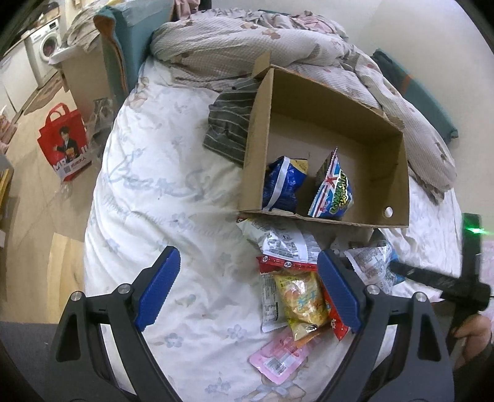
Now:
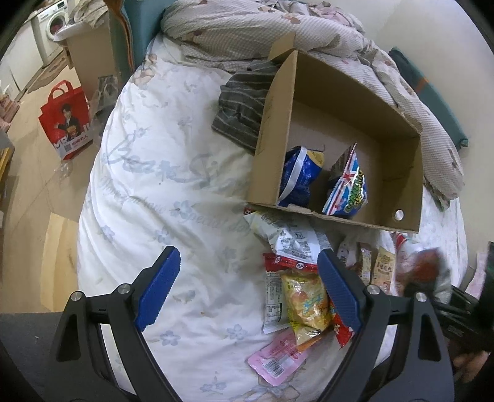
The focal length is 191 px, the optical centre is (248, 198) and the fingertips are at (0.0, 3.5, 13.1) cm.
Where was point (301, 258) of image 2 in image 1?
[288, 257]
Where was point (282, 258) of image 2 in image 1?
[270, 257]
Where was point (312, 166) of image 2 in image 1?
[297, 173]
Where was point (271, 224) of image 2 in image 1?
[259, 228]
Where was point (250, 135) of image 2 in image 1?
[238, 150]
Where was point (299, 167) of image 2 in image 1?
[283, 175]
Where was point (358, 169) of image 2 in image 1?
[340, 172]
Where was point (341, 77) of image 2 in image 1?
[317, 88]
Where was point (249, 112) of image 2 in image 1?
[235, 129]
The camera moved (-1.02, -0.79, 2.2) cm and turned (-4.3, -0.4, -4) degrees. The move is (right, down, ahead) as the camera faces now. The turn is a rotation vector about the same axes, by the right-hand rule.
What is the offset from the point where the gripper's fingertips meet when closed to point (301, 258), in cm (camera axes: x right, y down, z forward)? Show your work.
Match in image 1: (288, 257)
Lens distortion: small
Corrected for the turn = (288, 257) rotated by (4.3, 0.4, 4) degrees = (285, 244)
Shift in x = 285 - 301 = -16 px
Pixels from centre = 285 - 248 = 37 px
Depth = (focal length × move right - pixels from centre × move ahead) / shift = (191 × (-1.02) - 37 × 2.2) / (-16) = (-194.82 - 81.4) / (-16) = -276.22 / (-16) = 17.3 cm
Right of the camera ≈ 5.1 cm
Down from the camera ≈ 5.8 cm
Offset = (right, down, depth) - fingertips = (5.1, 5.8, 17.3) - (0.0, 3.5, 13.1) = (5.1, 2.3, 4.2) cm
Between the fingers? no
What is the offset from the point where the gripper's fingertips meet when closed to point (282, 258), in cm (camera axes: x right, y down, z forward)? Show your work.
Match in image 1: (270, 257)
Lens distortion: small
Corrected for the turn = (270, 257) rotated by (4.3, 0.4, 4) degrees = (267, 243)
Shift in x = 267 - 282 = -15 px
Pixels from centre = 267 - 248 = 19 px
Depth = (focal length × move right - pixels from centre × move ahead) / shift = (191 × (-1.02) - 19 × 2.2) / (-15) = (-194.82 - 41.8) / (-15) = -236.62 / (-15) = 15.8 cm
Right of the camera ≈ 3.0 cm
Down from the camera ≈ 5.2 cm
Offset = (right, down, depth) - fingertips = (3.0, 5.2, 15.8) - (0.0, 3.5, 13.1) = (3.0, 1.7, 2.7) cm
Between the fingers? no
